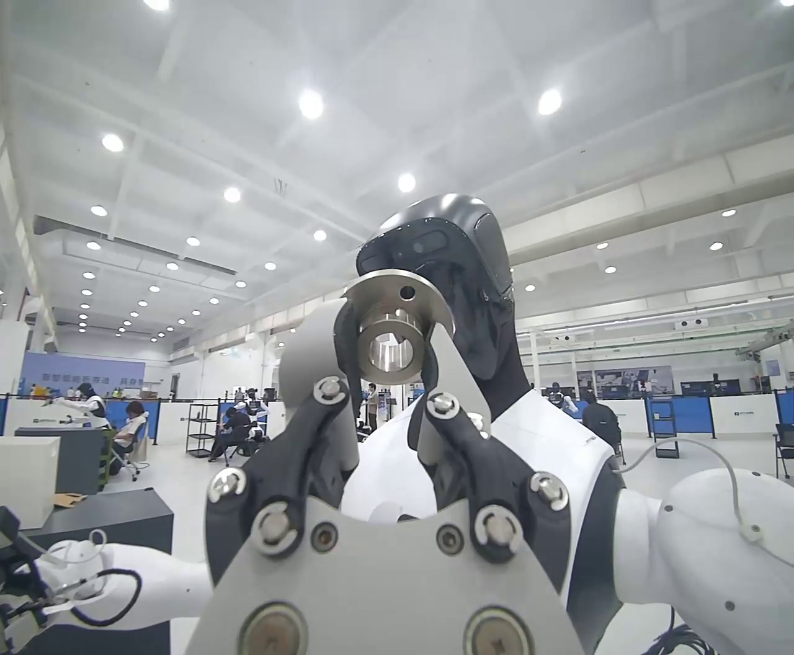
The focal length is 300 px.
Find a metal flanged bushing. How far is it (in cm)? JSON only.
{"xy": [398, 307], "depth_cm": 13.5}
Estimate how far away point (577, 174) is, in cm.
514.5
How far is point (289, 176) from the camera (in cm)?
500.1
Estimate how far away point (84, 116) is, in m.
3.77
